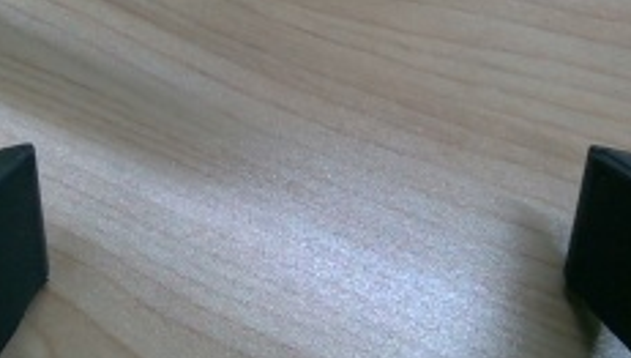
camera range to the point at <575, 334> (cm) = 10.1
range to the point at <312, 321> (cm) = 9.7
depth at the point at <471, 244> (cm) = 10.5
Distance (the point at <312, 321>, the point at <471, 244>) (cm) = 3.0
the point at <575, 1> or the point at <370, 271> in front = point at <370, 271>
